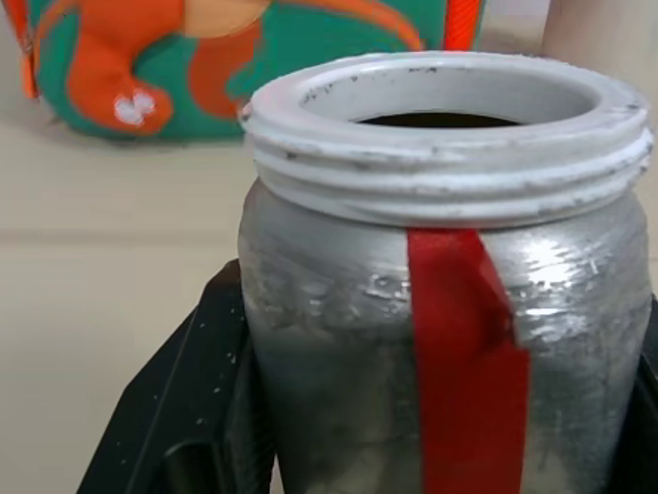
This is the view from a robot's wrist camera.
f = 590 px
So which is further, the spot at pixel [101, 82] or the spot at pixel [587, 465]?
the spot at pixel [101, 82]
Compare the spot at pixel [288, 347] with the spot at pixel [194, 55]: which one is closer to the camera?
the spot at pixel [288, 347]
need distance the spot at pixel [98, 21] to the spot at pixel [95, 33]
0.6cm
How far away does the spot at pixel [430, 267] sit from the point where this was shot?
5.4cm
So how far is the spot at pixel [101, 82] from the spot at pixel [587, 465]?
27.1cm
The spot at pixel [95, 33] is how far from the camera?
26.3cm
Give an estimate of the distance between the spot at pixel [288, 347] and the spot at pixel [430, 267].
1.8cm
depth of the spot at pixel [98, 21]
26.1cm
